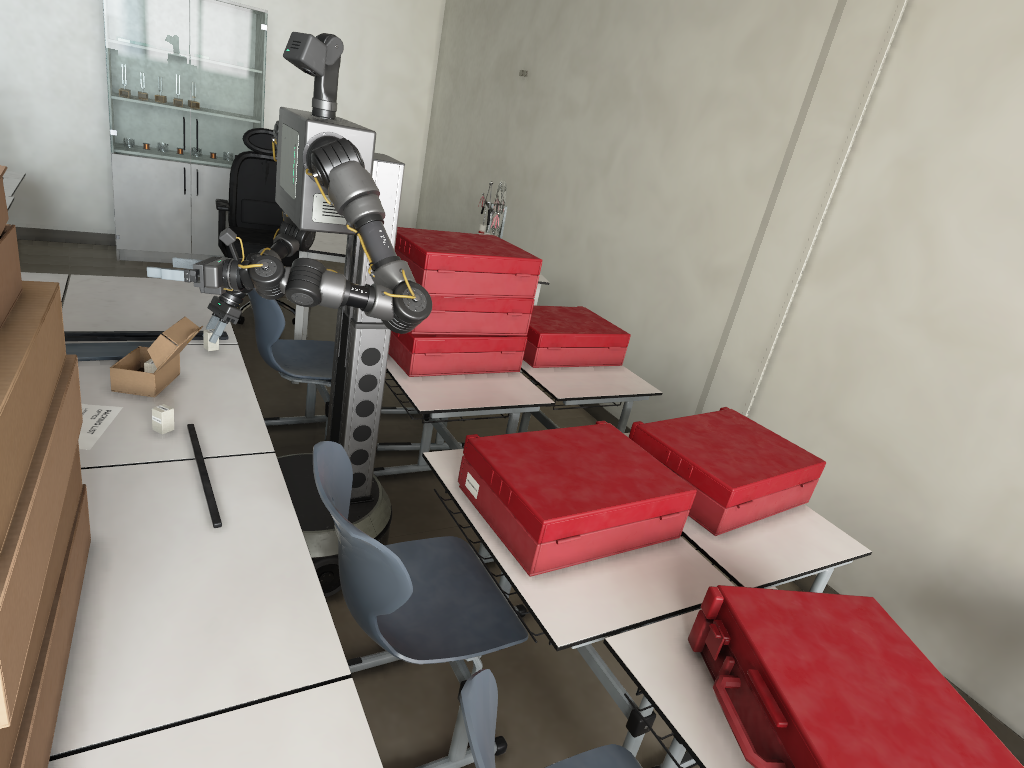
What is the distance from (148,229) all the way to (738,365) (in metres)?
4.322

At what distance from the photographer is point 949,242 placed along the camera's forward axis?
6.847 feet

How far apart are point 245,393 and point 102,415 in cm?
35.1

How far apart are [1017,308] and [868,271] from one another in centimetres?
49.5

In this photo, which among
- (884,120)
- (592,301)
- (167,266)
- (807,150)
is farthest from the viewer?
(167,266)

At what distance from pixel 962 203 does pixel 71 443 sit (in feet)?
8.273

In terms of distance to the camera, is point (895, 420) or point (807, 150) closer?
point (895, 420)

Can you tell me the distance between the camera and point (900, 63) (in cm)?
220.1

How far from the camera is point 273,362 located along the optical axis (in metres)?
2.495

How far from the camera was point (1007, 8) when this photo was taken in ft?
6.321

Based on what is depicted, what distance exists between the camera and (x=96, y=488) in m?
1.283

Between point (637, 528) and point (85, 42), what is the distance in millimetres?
5205

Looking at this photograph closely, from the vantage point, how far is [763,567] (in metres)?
1.490

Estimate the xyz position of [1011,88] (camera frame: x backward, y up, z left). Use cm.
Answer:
(-192.5, 91.7, -155.0)

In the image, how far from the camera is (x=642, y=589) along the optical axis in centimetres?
133.0

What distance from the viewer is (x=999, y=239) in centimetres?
196.5

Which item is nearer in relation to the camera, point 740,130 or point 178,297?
point 178,297

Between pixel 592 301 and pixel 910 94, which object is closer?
pixel 910 94

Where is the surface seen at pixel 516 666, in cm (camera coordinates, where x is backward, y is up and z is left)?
(-194.3, -88.5, -1.4)

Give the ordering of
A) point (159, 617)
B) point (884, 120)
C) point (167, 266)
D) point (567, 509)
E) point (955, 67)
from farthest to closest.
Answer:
point (167, 266), point (884, 120), point (955, 67), point (567, 509), point (159, 617)

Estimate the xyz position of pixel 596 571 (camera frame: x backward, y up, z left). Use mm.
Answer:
(-1354, -410, -185)

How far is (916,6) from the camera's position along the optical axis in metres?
2.150

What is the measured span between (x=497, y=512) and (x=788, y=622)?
2.013ft
